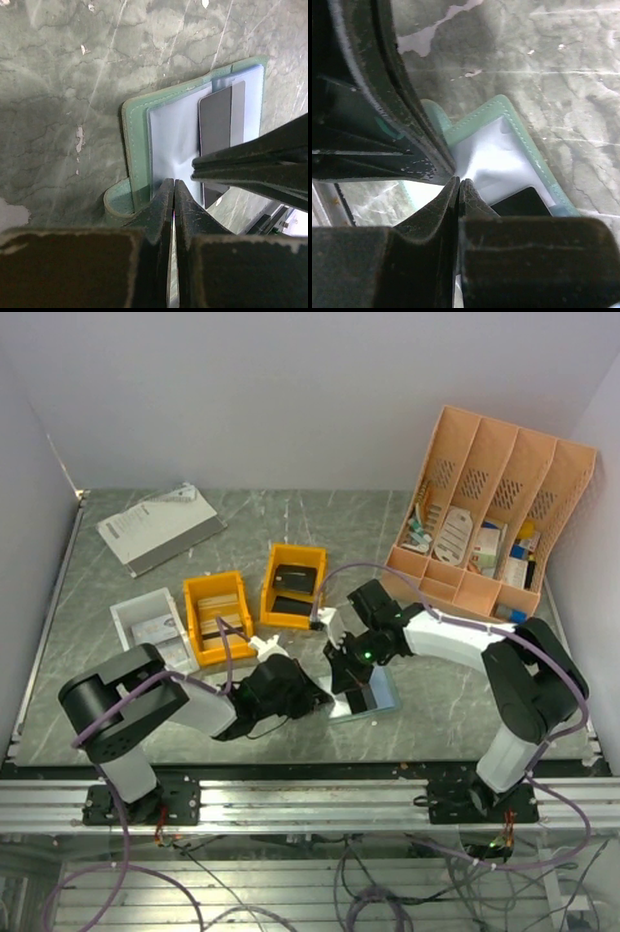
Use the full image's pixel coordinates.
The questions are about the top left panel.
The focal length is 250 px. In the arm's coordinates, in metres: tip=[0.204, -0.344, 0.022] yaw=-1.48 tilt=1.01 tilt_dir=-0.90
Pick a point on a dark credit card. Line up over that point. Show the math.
Dark credit card: pixel (219, 124)
Spot straight below the gripper: (163, 181)
Gap right in the picture: about 0.054 m
Gap up in the picture: about 0.026 m
Picture right, in the arm's axes = (cos(yaw), sin(yaw)) = (cos(-1.48), sin(-1.48)) = (0.091, -0.996)
Picture up, in the arm's axes = (-sin(yaw), cos(yaw)) = (0.996, 0.091)
Move = gap right * picture right + gap up * picture up = 0.054 * (0.091, -0.996) + 0.026 * (0.996, 0.091) = (0.031, -0.051) m
New position = tip + move = (0.204, -0.344) + (0.031, -0.051) = (0.235, -0.395) m
Distance to move = sqrt(0.031^2 + (-0.051)^2) = 0.060 m
Already lined up (within 0.02 m)? 0.060 >= 0.02, so no
